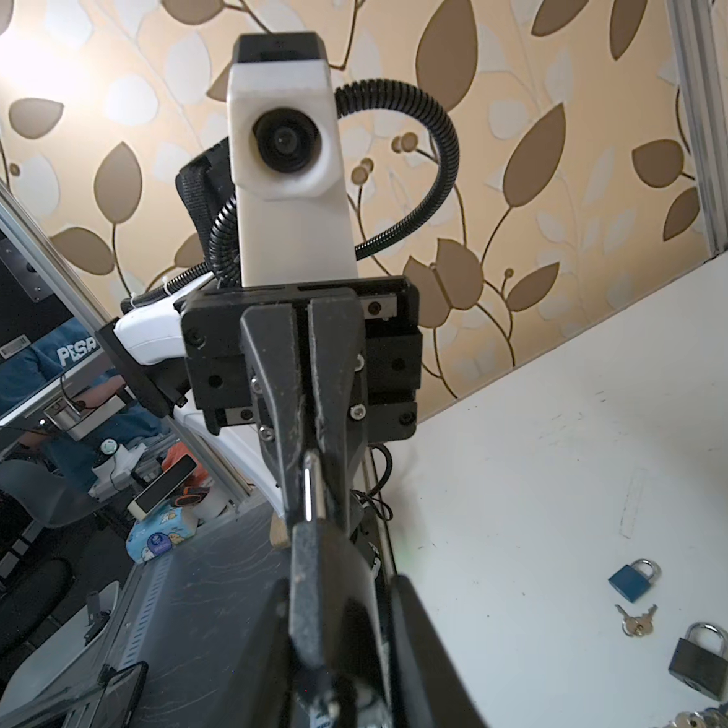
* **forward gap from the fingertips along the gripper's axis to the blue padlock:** 205 mm.
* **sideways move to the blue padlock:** 283 mm right.
